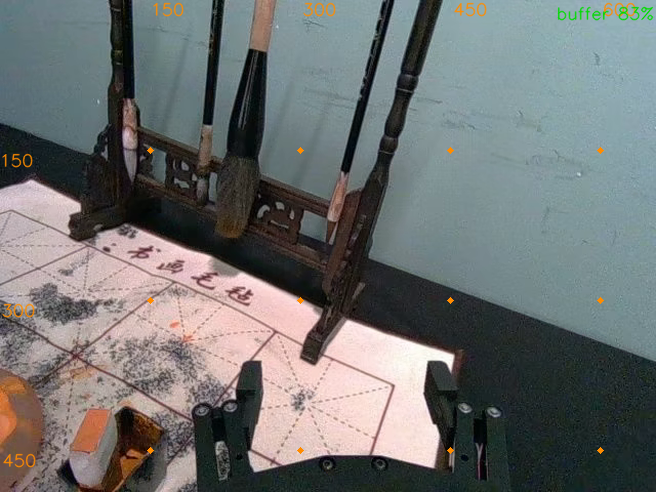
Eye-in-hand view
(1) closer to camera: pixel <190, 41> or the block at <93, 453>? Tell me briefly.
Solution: The block at <93, 453>, I think.
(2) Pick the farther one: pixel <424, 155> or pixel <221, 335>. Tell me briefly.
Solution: Pixel <424, 155> is the more distant one.
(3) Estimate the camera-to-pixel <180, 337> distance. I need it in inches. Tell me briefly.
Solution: Its depth is about 11.7 inches.
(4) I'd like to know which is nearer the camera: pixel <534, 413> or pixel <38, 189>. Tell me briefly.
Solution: Pixel <534, 413>, by the look of it.
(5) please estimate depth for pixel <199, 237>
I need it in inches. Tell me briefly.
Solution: About 16.5 inches.
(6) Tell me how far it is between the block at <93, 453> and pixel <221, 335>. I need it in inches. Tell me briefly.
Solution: Around 6.2 inches, point to point.
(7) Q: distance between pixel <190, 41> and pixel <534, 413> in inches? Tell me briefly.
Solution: That's roughly 19.1 inches.
